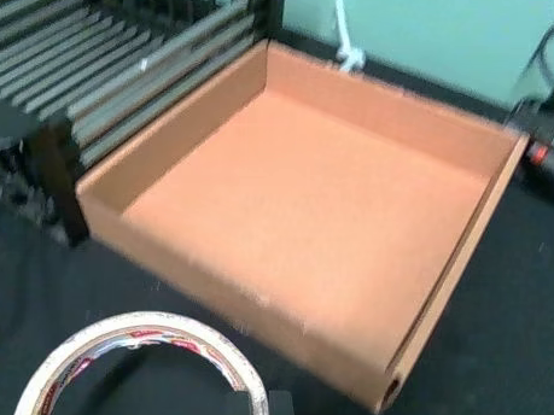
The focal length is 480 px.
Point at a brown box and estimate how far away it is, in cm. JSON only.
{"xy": [307, 197], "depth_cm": 31.5}
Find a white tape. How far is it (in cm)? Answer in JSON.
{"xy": [135, 329], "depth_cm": 18.9}
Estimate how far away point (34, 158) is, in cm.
23.0
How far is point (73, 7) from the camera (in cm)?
44.2
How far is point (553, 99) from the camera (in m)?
0.305
